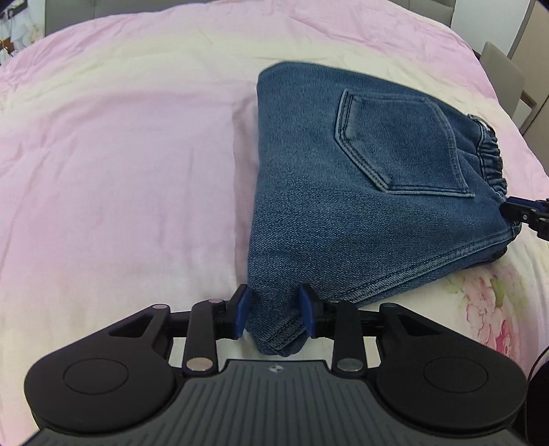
<question>How far apart are the spot at pixel 139,318 and the spot at pixel 170,117 in real space, point to point?
(a) 6.6 centimetres
(b) 24.1 centimetres
(c) 12.6 centimetres</question>
<answer>(b) 24.1 centimetres</answer>
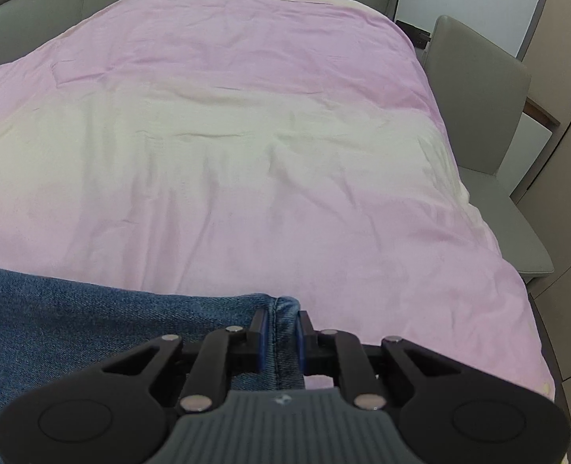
<question>How far apart are the spot at pixel 438,49 and the spot at pixel 400,53 in real space, point to point?
(a) 20.7 centimetres
(b) 29.1 centimetres</question>
<answer>(a) 20.7 centimetres</answer>
